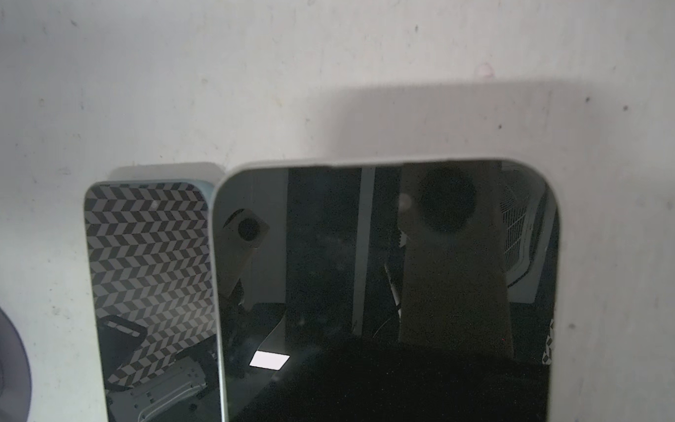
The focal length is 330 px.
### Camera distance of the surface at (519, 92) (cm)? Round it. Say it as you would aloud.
nine centimetres

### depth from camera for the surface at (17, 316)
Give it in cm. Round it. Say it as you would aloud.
nineteen centimetres

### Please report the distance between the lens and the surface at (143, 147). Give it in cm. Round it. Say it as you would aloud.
fifteen centimetres

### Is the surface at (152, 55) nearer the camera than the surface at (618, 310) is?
no

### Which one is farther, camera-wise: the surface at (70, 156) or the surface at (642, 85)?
the surface at (70, 156)

